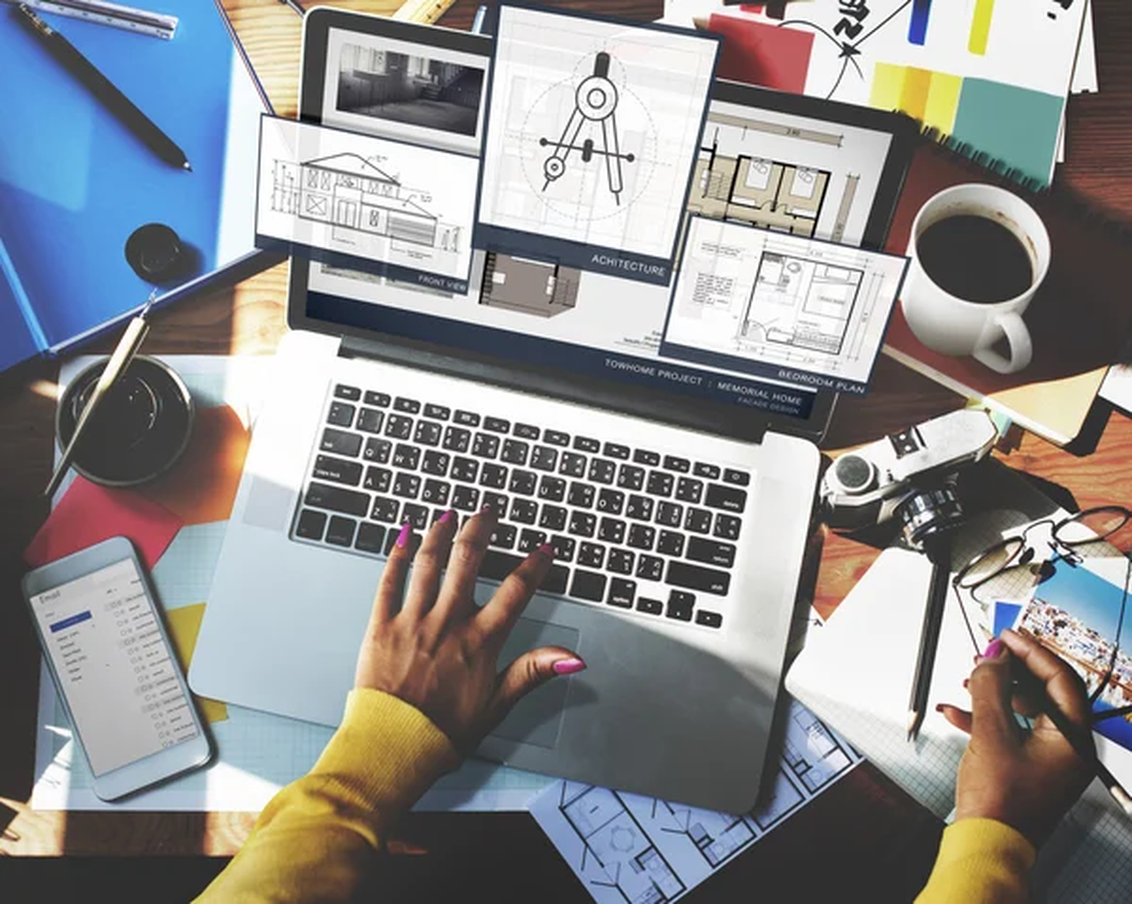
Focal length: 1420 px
- width (the white coffee cup located at 966,316): 77 mm.
- width (the smartphone located at 116,669): 72 mm.
- bigger in real life the pencil located at 929,633 or the laptop keyboard located at 534,501: The laptop keyboard.
- the smartphone located at 116,669 len: 148 mm.
